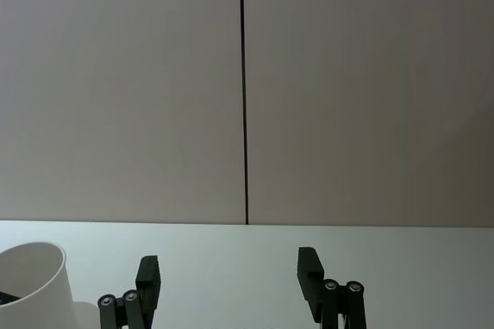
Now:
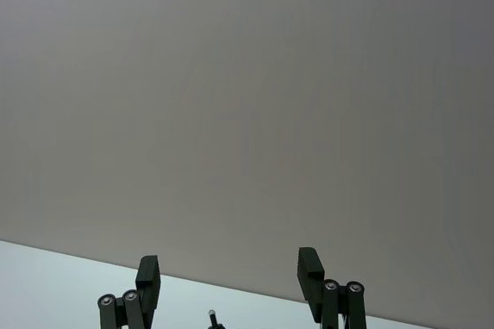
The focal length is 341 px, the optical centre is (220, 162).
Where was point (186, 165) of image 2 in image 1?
[7, 116]
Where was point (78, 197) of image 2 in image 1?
out of view
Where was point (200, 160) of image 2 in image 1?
[19, 111]
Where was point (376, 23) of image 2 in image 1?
[141, 8]
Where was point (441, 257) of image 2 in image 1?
[202, 173]
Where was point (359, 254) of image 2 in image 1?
[153, 177]
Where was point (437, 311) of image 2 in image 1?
[204, 210]
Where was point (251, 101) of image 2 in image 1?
[56, 61]
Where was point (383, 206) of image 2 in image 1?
[163, 141]
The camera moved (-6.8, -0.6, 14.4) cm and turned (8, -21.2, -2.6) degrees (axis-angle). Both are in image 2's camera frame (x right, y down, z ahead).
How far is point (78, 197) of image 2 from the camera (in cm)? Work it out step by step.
In image 1: out of view, so can't triangulate
Depth ≈ 57.3 cm
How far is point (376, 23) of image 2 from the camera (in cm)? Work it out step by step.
In image 1: (141, 8)
Lens distortion: small
With the camera's turn undone = (141, 8) rotated by (-8, 21.2, 2.6) degrees = (275, 64)
Parallax in x = 275 - 376 = -101 px
Pixels from centre = 275 - 220 = 55 px
Depth = (focal length · move right - pixels from centre · move ahead) / parallax = (341 · (-6.8) - 55 · 14.4) / (-101) = (-2318.8 - 792) / (-101) = -3110.8 / (-101) = 30.8 cm
